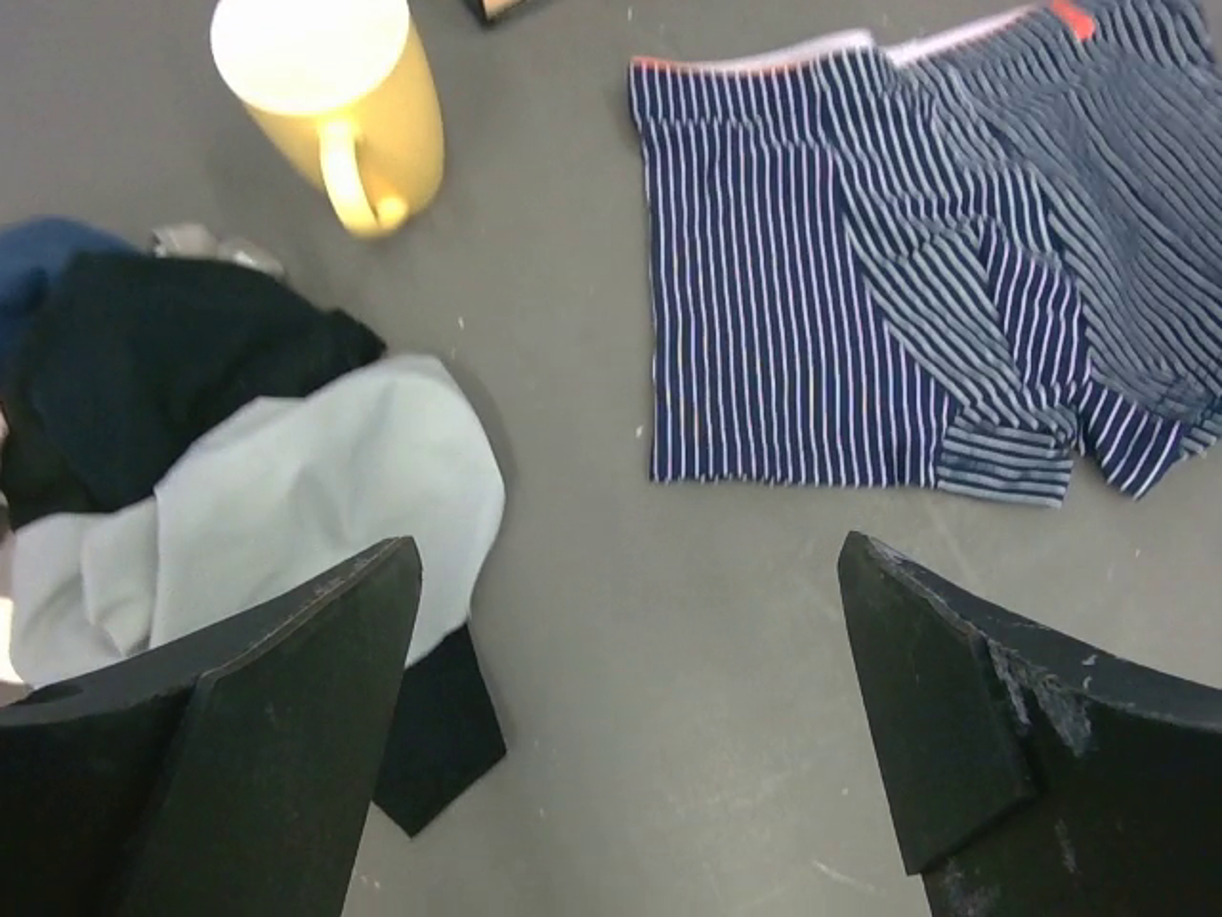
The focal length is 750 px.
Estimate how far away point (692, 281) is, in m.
0.379
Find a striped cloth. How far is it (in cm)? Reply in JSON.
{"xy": [936, 272], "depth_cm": 37.6}
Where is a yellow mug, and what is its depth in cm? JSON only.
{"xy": [329, 75], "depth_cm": 29.5}
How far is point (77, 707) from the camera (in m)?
0.067
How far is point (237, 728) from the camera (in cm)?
8.2
